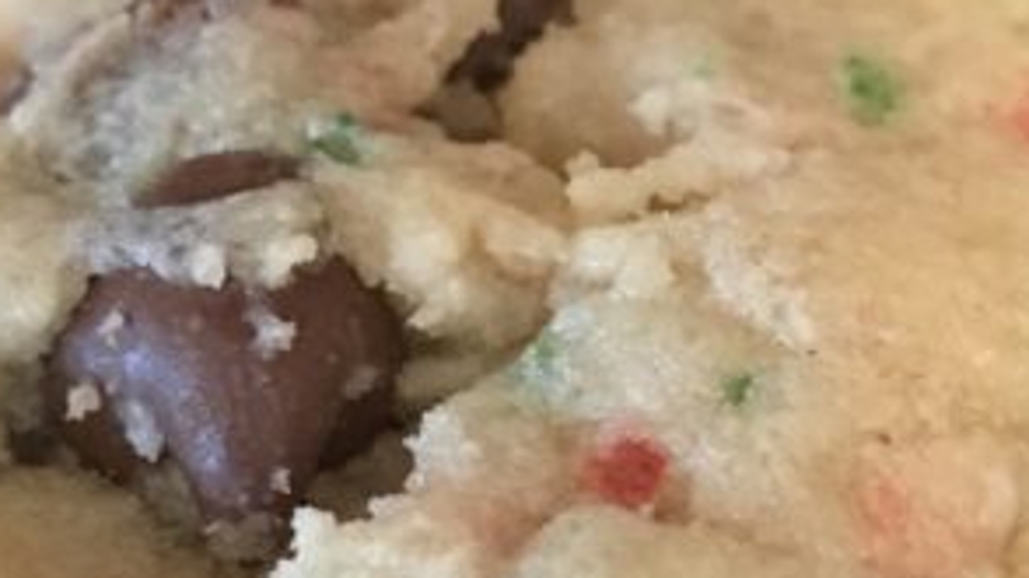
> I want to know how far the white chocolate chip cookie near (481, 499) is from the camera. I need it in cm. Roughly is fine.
14 cm
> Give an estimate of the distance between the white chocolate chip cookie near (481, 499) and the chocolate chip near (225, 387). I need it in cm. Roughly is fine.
1 cm
